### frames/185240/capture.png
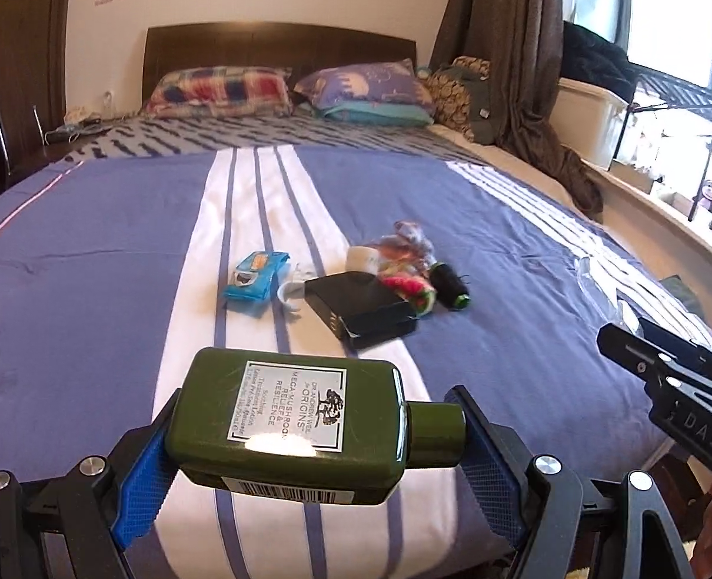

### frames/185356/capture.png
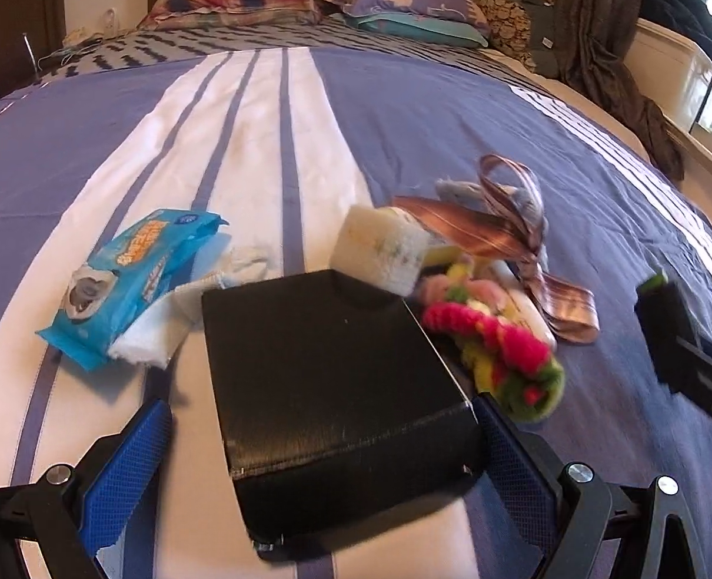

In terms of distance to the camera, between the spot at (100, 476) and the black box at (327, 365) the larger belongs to the black box at (327, 365).
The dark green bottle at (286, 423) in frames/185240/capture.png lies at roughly 8.6 centimetres from the camera.
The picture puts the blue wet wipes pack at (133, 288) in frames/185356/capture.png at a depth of 11.5 centimetres.
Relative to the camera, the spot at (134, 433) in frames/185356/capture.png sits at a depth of 7.8 centimetres.
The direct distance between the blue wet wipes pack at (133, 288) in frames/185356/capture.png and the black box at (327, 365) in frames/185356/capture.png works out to 7.8 centimetres.
